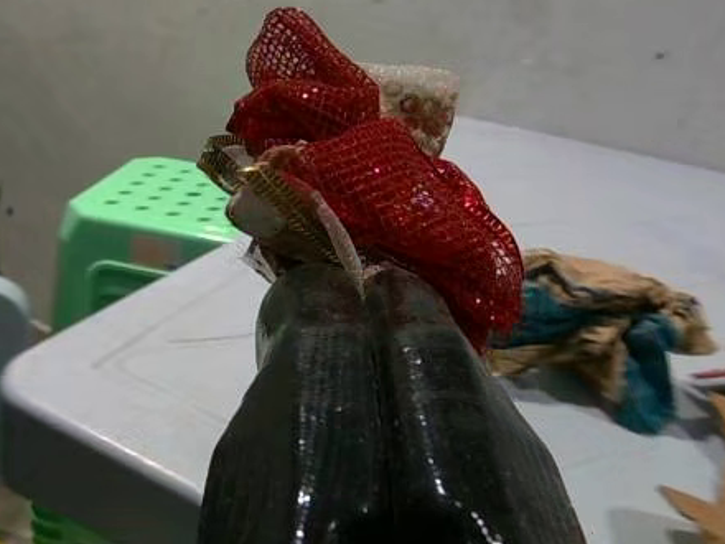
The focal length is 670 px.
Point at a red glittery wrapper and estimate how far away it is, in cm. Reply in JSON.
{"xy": [409, 210], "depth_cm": 10.4}
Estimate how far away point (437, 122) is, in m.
0.13
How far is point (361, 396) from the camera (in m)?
0.07
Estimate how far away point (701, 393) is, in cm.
30.2
